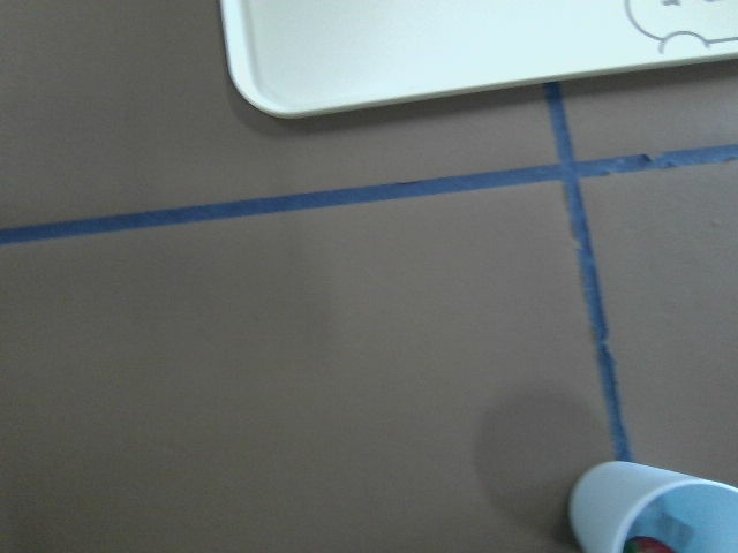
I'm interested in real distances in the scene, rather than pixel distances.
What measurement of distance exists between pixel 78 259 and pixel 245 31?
17.6 cm

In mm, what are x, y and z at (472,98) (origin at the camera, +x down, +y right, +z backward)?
(-112, 63, -331)

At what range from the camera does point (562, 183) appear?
324mm

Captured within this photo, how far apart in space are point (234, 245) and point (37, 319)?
0.418 ft

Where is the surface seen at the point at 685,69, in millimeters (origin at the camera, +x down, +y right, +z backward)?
(-130, 195, -329)

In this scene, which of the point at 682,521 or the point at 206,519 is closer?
the point at 682,521

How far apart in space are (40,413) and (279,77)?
0.249 metres

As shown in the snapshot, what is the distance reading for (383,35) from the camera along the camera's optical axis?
335mm

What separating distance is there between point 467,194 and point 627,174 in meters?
0.097

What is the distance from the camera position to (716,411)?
12.07 inches

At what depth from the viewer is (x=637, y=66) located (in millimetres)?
321

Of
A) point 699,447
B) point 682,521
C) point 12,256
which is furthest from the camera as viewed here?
point 12,256

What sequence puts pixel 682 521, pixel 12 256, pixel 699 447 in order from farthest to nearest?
pixel 12 256 > pixel 699 447 > pixel 682 521

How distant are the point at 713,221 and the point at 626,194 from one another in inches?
2.09

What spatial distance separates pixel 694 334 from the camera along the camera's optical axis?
12.27 inches

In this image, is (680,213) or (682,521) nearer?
(682,521)

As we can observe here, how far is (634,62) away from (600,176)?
71mm

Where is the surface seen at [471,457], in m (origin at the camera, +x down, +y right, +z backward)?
(0.103, 0.058, -0.309)

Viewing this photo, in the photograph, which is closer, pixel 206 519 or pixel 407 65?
pixel 206 519

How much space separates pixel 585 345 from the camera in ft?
1.028

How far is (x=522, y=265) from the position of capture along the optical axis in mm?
319

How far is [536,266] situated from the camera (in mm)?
319

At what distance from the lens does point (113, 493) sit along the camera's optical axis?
0.313 metres
